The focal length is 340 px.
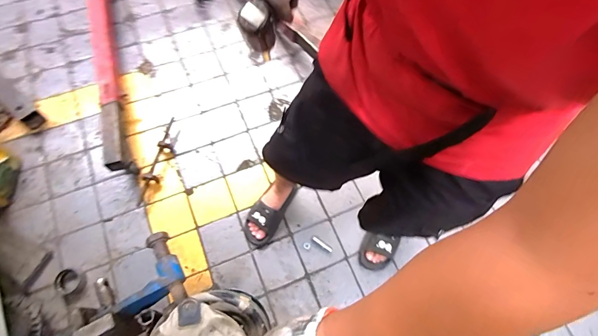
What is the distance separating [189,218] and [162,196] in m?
0.137

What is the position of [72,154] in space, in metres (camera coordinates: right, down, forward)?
(-0.899, -0.056, 1.343)

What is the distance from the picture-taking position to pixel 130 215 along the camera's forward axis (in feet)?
4.104

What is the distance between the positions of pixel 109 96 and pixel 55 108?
311mm

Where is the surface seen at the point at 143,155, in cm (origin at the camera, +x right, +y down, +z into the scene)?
(-60.1, -5.0, 130.4)

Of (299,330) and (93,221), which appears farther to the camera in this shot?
(93,221)

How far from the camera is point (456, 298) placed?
23.6 centimetres

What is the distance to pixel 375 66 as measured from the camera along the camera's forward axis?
1.402 feet

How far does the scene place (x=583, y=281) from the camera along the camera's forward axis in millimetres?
190

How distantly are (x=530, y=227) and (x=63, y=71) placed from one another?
5.889ft

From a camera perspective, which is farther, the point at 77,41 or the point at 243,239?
the point at 77,41

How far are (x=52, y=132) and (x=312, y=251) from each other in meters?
1.156

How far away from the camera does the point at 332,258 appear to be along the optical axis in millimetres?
1205

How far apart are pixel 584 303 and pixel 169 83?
5.021 feet

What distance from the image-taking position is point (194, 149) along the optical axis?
1353mm

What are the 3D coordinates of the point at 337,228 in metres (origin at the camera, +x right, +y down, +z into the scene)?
(0.142, 0.223, 1.246)

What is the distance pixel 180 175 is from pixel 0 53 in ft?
3.532

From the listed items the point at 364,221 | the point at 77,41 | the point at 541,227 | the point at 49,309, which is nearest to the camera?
the point at 541,227

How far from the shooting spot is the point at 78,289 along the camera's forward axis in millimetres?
1150

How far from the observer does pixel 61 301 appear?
116.4cm

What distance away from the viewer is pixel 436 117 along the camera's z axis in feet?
1.295

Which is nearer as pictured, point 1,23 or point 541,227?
point 541,227

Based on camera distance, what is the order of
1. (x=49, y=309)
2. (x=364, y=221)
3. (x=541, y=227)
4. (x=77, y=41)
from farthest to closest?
(x=77, y=41)
(x=49, y=309)
(x=364, y=221)
(x=541, y=227)
